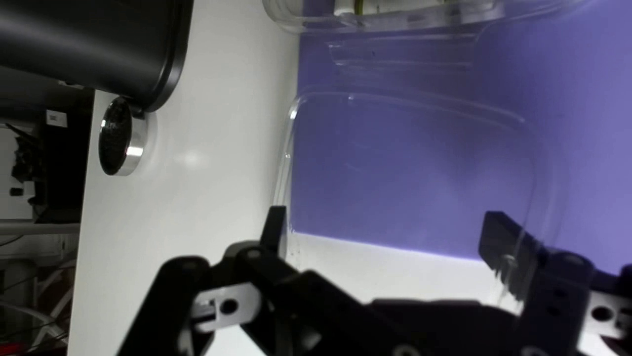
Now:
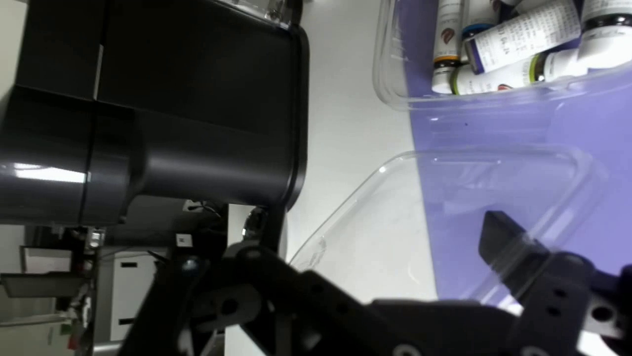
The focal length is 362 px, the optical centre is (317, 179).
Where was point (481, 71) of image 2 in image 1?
out of view
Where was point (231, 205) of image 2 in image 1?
[97, 92]
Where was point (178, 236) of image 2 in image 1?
[49, 113]
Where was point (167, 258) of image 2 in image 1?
[34, 136]
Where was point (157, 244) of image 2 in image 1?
[21, 118]
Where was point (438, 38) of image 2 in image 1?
out of view
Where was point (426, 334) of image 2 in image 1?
on the gripper
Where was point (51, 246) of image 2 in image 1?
out of view
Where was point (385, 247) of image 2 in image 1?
[251, 168]
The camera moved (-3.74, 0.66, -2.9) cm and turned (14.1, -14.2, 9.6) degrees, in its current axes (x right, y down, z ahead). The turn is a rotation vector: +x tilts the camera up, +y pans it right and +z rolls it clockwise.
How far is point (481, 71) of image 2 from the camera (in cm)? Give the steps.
Same point in image 1: out of view, so can't triangulate
Estimated depth ≈ 22.7 cm
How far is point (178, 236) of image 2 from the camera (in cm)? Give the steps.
Same point in image 1: (49, 113)
Lens distortion: small
Without the rotation = (49, 113) rotated by (-14.1, 14.2, -9.6) degrees = (169, 238)
Disparity in x = 169 - 178 = -9 px, too small to triangulate
Estimated depth ≈ 227.2 cm
